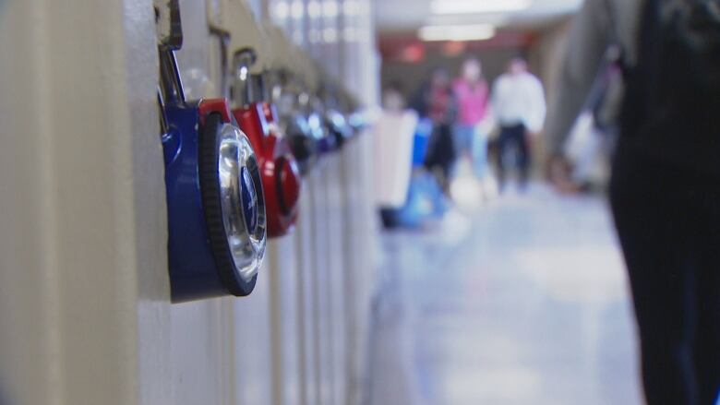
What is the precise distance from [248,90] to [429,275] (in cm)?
374

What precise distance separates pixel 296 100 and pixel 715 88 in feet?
2.40

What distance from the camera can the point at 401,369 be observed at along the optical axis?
264 cm

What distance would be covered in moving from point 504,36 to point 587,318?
11978 mm

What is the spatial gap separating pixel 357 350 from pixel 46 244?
6.60 ft

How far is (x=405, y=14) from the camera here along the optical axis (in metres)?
11.9

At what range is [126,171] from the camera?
312mm

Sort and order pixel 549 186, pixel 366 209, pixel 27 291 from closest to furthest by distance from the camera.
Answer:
pixel 27 291, pixel 366 209, pixel 549 186

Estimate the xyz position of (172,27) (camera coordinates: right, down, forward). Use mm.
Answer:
(-94, -87, 399)

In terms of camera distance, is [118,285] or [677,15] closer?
[118,285]

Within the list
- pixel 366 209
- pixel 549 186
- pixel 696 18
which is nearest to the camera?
pixel 696 18

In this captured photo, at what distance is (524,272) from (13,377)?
414cm

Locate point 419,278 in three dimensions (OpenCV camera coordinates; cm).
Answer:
(31, 40, 423)

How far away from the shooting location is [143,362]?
0.33m

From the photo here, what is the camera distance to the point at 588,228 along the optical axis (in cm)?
615

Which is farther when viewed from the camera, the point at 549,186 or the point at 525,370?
the point at 549,186

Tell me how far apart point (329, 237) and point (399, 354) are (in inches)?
57.8

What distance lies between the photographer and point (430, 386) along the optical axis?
2.46 m

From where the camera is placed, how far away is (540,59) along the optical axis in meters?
14.2

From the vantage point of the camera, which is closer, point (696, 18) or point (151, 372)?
point (151, 372)

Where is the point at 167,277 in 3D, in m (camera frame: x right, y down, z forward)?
(-0.09, 0.03, 0.36)

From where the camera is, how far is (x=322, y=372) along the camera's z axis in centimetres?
129

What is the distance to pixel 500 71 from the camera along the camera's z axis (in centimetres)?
1565
